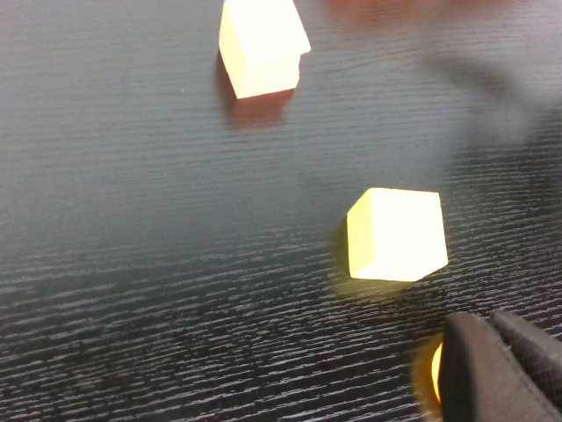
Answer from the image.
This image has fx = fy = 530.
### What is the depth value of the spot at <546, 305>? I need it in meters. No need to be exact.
0.29 meters.

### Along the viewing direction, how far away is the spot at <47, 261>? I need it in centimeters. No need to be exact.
25 centimeters.

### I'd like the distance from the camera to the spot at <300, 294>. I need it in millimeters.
270 millimeters.

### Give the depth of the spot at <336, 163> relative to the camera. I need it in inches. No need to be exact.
12 inches.

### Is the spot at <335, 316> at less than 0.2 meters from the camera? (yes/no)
No.

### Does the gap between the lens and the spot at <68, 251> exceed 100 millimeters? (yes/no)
Yes.

